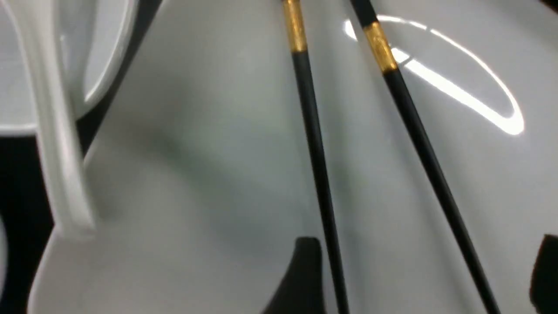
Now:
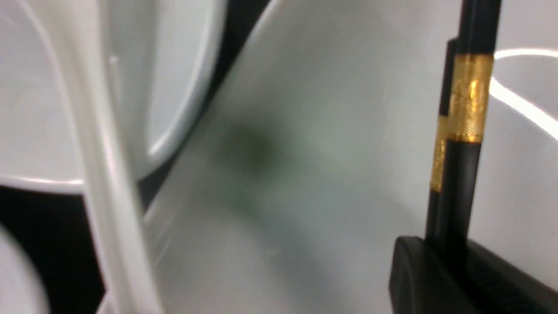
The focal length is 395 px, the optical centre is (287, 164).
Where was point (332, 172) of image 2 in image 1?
[235, 102]
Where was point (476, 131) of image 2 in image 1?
[300, 42]
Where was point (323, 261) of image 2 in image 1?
[238, 173]
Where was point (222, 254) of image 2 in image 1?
[160, 174]
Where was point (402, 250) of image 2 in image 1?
on the gripper
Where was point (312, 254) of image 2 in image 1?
[228, 168]
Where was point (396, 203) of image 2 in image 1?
[284, 123]
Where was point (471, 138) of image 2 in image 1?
[299, 48]
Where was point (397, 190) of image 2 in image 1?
[284, 112]
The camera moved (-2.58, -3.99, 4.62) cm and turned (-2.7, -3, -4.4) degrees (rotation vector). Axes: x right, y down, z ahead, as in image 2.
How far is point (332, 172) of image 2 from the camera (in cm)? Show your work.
Match in image 1: (235, 102)
Lens distortion: small
Corrected for the turn = (235, 102) rotated by (2.7, 3, 4.4) degrees = (261, 80)
Parallax in y = 80 − 172 = -92 px
Pixels from centre = 80 − 164 = -84 px
Depth = (focal length × move down − pixels from centre × move ahead) / parallax = (395 × (-3.99) − (-84) × 4.62) / (-92) = (-1576.05 − (-388.08)) / (-92) = -1187.97 / (-92) = 12.9 cm
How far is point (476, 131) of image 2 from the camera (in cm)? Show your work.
Match in image 1: (300, 42)
Lens distortion: small
Corrected for the turn = (300, 42) rotated by (2.7, 3, 4.4) degrees = (331, 23)
Parallax in x = 331 − 476 = -145 px
Pixels from centre = 331 − 287 = 44 px
Depth = (focal length × move right − pixels from centre × move ahead) / parallax = (395 × (-2.58) − 44 × 4.62) / (-145) = (-1019.1 − 203.28) / (-145) = -1222.38 / (-145) = 8.4 cm
